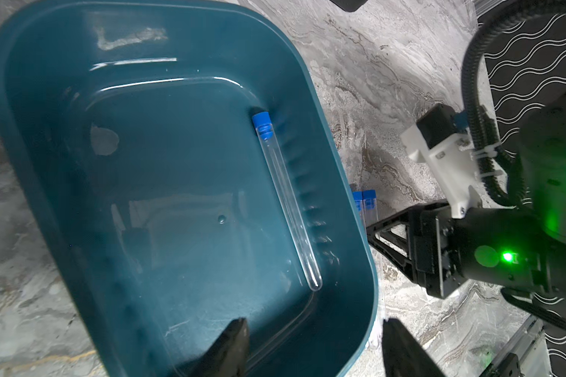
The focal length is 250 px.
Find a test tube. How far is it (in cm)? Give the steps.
Location: (261, 119)
Endpoints: (259, 112), (317, 289)
Size in the image = sqrt((317 - 259)^2 + (289 - 112)^2) = 186 px
Physical size ≈ 16.2 cm
Depth = focal length * physical size / size in the image = 250 * 16.2 / 186 = 21.8 cm
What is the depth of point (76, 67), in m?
0.14
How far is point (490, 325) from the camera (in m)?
0.44
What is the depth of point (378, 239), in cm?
28.3
